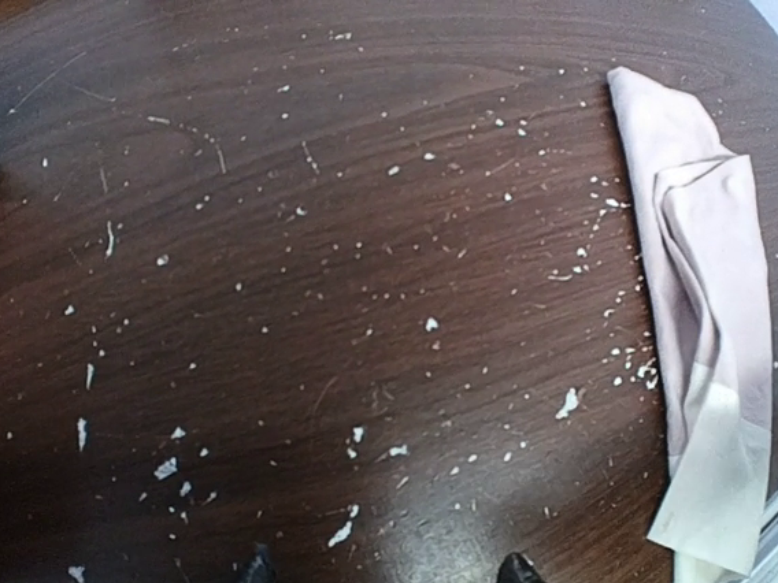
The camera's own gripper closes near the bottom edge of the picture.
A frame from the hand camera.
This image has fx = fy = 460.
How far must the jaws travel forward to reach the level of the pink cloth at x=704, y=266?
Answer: 0.123 meters.
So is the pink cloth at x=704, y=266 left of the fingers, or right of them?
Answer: Right.
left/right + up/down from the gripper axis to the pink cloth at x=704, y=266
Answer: Right: 0.157 meters; up: 0.042 meters.
